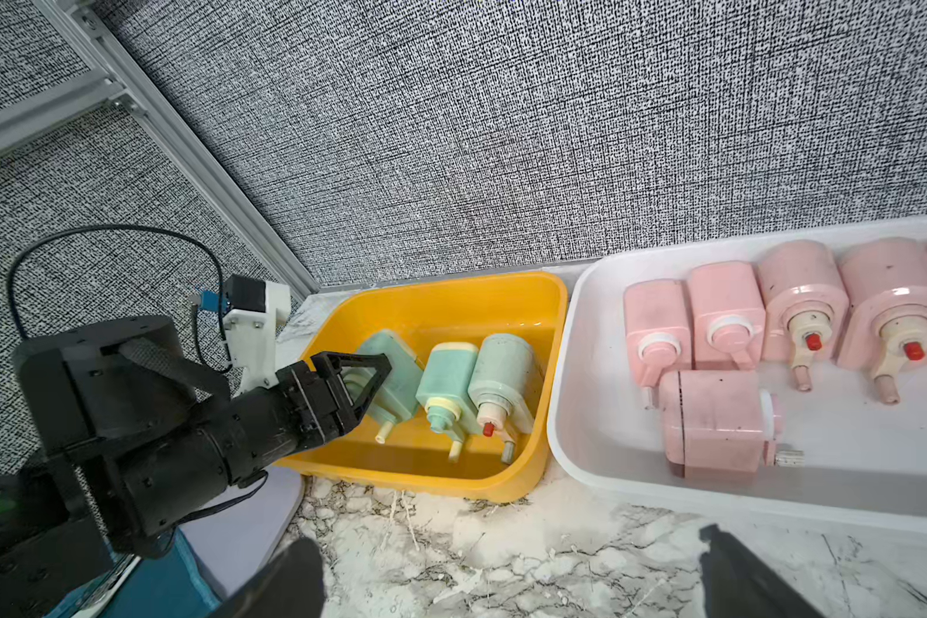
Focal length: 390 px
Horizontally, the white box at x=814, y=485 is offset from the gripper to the right.
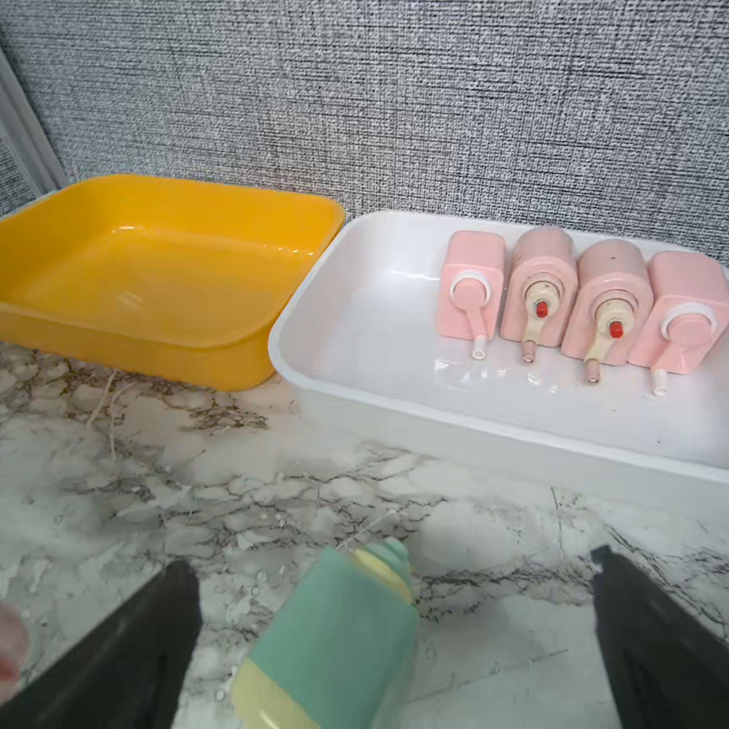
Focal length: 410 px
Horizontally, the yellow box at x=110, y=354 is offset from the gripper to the left.
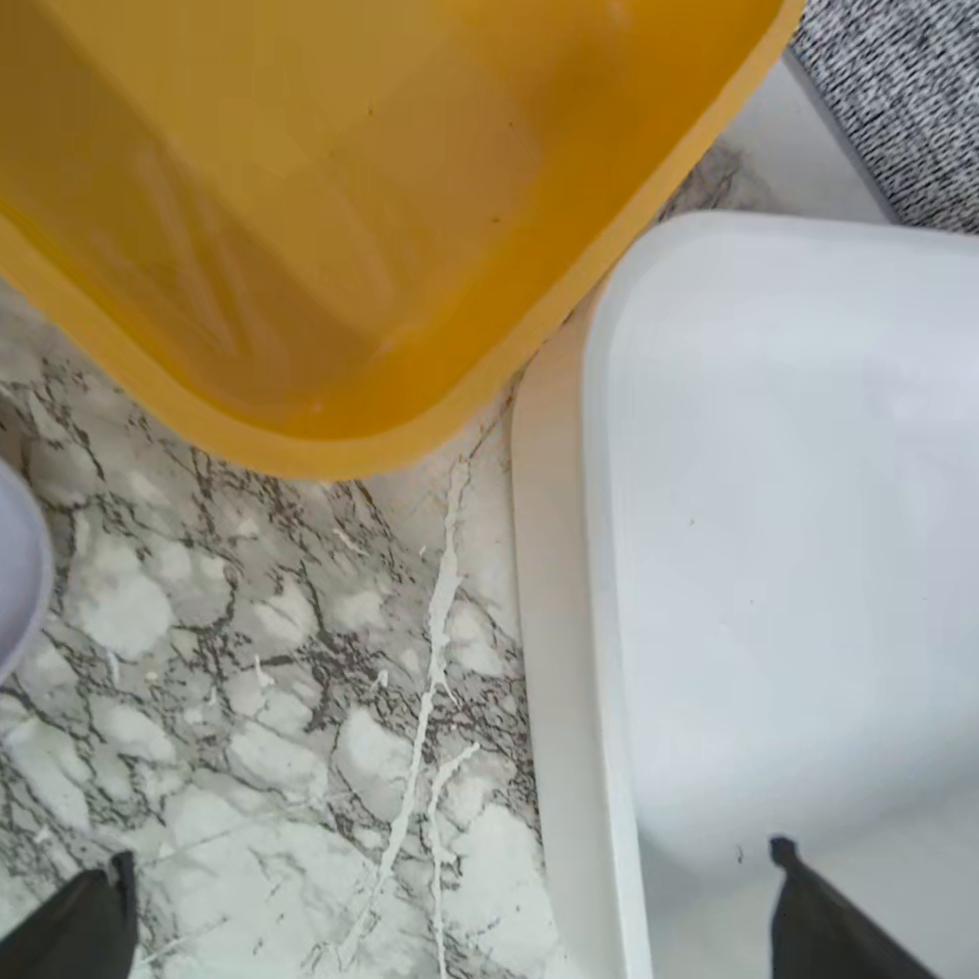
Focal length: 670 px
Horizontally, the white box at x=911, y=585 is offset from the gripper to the right.
